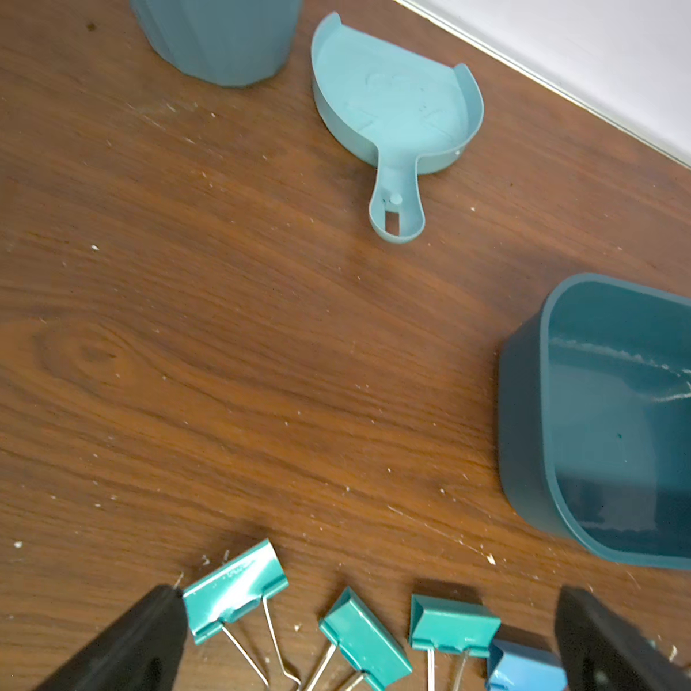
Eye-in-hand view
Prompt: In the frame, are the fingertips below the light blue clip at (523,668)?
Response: no

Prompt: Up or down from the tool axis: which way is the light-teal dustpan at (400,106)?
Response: up

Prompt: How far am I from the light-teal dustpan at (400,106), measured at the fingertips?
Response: 34 cm

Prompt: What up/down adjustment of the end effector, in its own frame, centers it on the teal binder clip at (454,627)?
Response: down 15 cm

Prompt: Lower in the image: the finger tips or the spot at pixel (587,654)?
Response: the spot at pixel (587,654)

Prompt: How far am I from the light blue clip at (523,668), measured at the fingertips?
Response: 21 cm

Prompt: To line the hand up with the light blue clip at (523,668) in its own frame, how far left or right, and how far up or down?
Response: right 10 cm and down 17 cm

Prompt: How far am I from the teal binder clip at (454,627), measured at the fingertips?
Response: 18 cm

